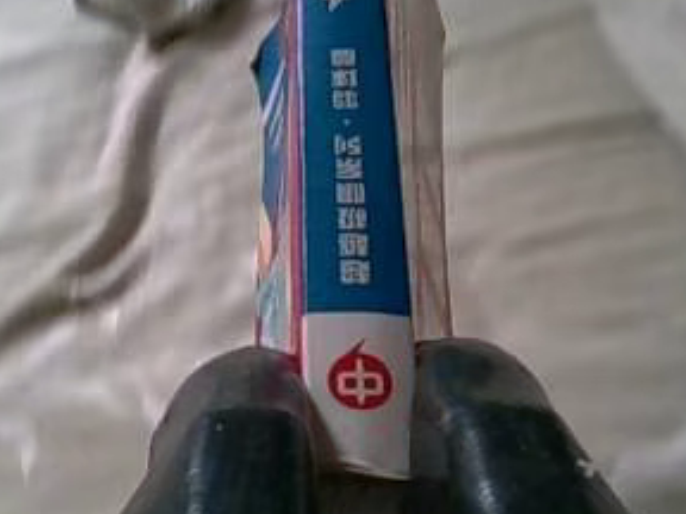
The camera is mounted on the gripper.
Estimate how far from the lens the spot at (589, 91) is.
Options: 140 centimetres | 46 centimetres | 26 centimetres | 80 centimetres
Answer:
46 centimetres
Is distance camera to the spot at (317, 196) smaller than 5 centimetres?
Options: Yes | No
Answer:
No
From where the camera stands, is the spot at (475, 484) or the spot at (117, 27) closer?
Options: the spot at (117, 27) | the spot at (475, 484)
Answer:
the spot at (475, 484)
How much farther from the camera is the spot at (10, 8) than the spot at (525, 129)?
Options: 16 centimetres | 8 centimetres
Answer:
16 centimetres
How far does the camera sit from the spot at (534, 251)?
Options: 41 centimetres | 79 centimetres | 21 centimetres | 153 centimetres
Answer:
41 centimetres
